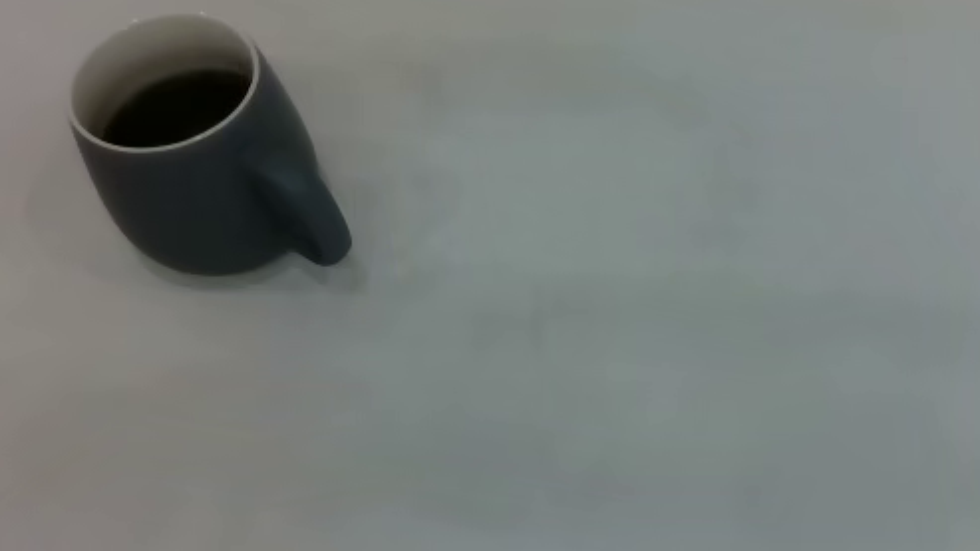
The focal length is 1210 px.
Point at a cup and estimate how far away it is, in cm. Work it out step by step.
Location: (195, 172)
Endpoints: (142, 21), (248, 270)
Size in pixels = √((248 − 142)² + (270 − 21)²) = 271 px
Real size ≈ 12.7 cm
Depth = focal length × real size ÷ size in pixels = 1210 × 12.7 ÷ 271 = 56.7 cm
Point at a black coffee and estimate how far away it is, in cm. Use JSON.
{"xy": [179, 106], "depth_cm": 59.5}
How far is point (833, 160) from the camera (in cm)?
68.1
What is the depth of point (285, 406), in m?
0.599
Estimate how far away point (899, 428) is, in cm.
60.0
